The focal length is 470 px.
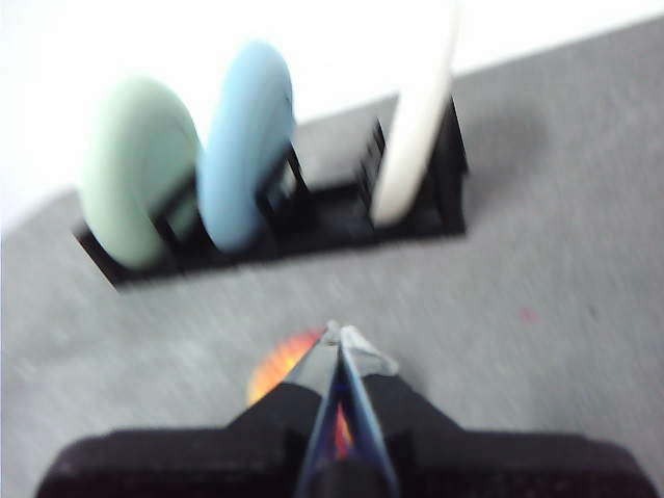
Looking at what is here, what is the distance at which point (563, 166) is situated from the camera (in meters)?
0.420

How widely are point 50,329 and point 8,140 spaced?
60.9cm

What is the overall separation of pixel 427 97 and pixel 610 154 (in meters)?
0.210

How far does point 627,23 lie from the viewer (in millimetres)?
621

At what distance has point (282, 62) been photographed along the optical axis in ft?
1.362

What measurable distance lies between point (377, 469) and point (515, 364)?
8.92 inches

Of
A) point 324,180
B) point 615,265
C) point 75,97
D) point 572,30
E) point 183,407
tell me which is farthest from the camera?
point 75,97

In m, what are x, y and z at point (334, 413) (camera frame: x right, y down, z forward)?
(0.001, 0.040, 0.114)

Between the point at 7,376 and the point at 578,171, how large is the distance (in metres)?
0.581

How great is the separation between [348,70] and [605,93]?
1.209ft

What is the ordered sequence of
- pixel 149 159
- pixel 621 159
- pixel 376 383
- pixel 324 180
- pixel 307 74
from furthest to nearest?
1. pixel 307 74
2. pixel 324 180
3. pixel 149 159
4. pixel 621 159
5. pixel 376 383

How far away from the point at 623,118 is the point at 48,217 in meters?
0.945

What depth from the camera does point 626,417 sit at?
0.749 ft

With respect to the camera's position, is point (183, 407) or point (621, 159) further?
point (621, 159)

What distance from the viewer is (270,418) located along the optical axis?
8.3 cm

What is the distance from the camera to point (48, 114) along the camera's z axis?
0.894 meters

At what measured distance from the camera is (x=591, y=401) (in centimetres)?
24.1

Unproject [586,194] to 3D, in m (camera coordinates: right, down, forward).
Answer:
(0.206, -0.044, 0.376)

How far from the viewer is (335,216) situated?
19.29 inches

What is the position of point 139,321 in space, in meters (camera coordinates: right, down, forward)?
(-0.191, 0.073, 0.472)

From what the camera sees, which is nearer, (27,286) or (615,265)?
(615,265)

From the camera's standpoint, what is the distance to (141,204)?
0.453 m

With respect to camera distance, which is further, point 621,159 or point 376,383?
point 621,159
